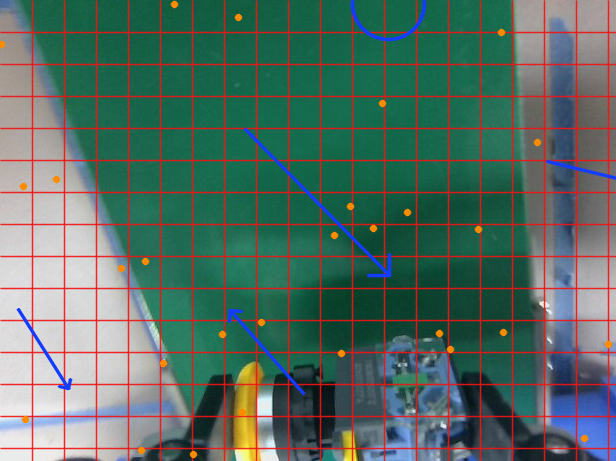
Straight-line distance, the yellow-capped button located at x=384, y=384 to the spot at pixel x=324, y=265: 7.1 cm.
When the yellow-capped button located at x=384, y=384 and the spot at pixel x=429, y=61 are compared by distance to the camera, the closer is the yellow-capped button located at x=384, y=384.
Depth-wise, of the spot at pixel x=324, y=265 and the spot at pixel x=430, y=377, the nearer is the spot at pixel x=430, y=377.
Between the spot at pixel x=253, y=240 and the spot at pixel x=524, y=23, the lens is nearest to the spot at pixel x=253, y=240.
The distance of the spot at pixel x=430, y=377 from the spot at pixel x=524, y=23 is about 19.6 cm.
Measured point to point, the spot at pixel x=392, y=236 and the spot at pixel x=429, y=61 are 7.3 cm apart.
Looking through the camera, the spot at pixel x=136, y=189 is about 19.2 cm away.
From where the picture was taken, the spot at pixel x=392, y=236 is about 19.6 cm away.
